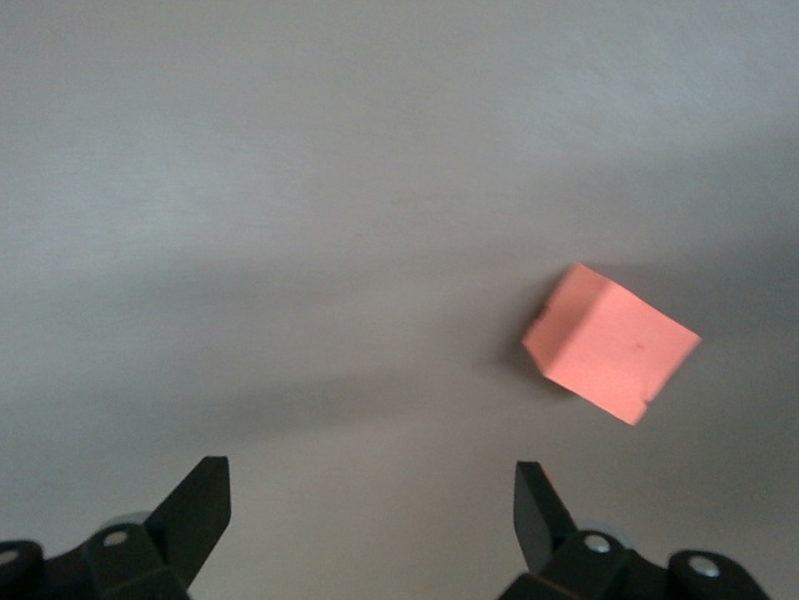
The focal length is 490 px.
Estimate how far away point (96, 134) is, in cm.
29.8
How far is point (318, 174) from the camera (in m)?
0.30
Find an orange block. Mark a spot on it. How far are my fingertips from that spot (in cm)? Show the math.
Where the fingertips would meet: at (373, 488), depth ≈ 16.4 cm
Orange block: at (597, 340), depth ≈ 25.8 cm
Ahead = object depth - fingertip depth = 25.8 - 16.4 = 9.4 cm
Right of the fingertips ≈ 11.4 cm
Down from the fingertips ≈ -4.3 cm
Straight-line distance = √(ahead² + right² + down²) = √(9.4² + 11.4² + (-4.3)²) = 15.4 cm
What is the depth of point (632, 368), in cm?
26.0
